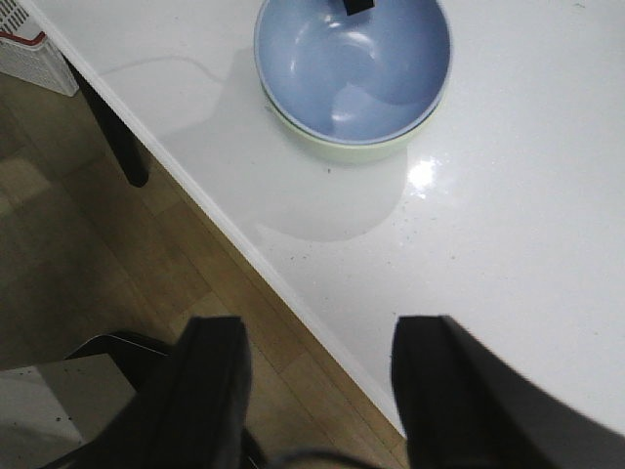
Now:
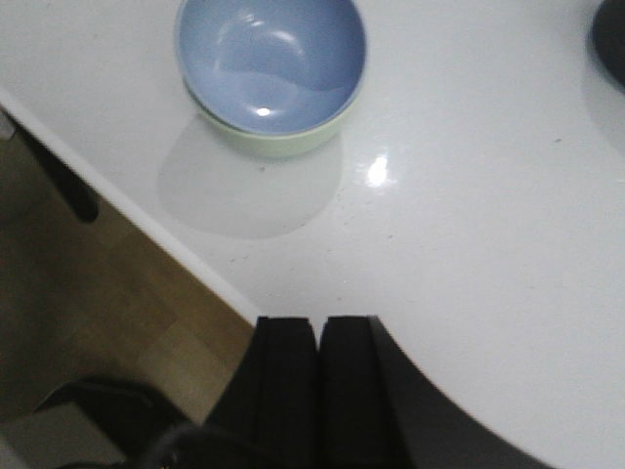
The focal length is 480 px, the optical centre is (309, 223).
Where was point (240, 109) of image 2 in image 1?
[311, 112]
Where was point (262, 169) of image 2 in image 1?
[328, 171]
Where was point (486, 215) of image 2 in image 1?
[551, 247]
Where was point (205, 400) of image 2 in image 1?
hidden
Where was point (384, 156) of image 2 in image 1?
[453, 173]
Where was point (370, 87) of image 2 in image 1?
[446, 99]
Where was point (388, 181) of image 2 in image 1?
[455, 199]
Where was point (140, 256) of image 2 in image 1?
[183, 224]
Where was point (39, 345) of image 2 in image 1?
[80, 296]
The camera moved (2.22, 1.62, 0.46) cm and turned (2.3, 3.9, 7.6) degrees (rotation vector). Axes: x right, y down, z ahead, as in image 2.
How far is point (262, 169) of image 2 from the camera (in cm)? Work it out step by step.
In image 1: (328, 171)
Lens distortion: small
With the camera's turn undone = (328, 171) rotated by (-2.3, -3.9, -7.6) degrees = (290, 190)
Disparity in x = 290 - 262 = 28 px
Pixels from centre = 290 - 309 = -19 px
Depth = (focal length * move right - pixels from centre * move ahead) / disparity = (480 * 2.22 - (-19) * 0.46) / 28 = (1065.6 - (-8.74)) / 28 = 1074.34 / 28 = 38.4 cm
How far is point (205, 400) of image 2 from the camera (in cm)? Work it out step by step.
In image 1: hidden, so can't triangulate
Depth: about 104.7 cm
